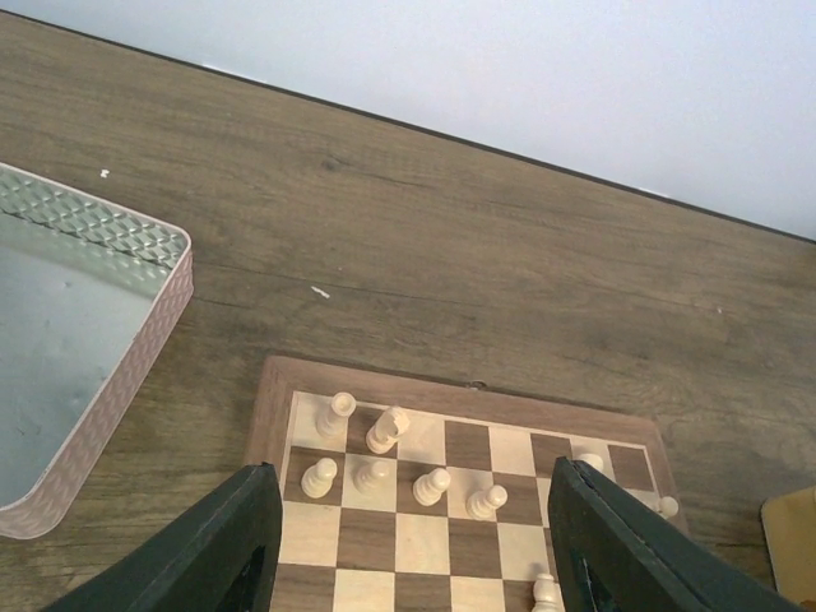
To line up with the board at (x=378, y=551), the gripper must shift left.
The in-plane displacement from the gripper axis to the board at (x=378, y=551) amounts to 0.7 inches to the left and 5.9 inches down.
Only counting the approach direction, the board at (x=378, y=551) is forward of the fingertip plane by 4.3 inches.
